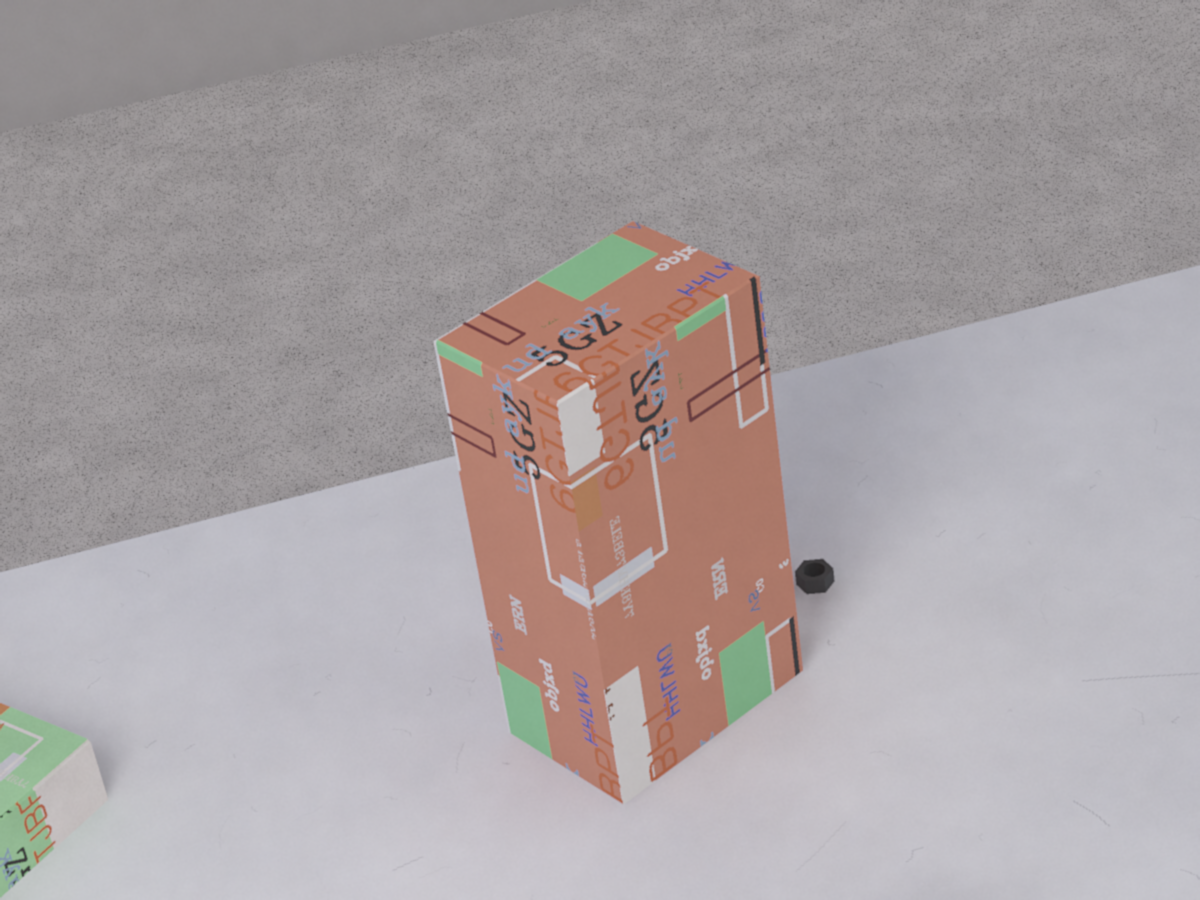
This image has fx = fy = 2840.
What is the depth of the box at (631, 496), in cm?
101.8
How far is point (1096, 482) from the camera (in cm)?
111.1
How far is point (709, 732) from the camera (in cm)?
101.4
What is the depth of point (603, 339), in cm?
92.1
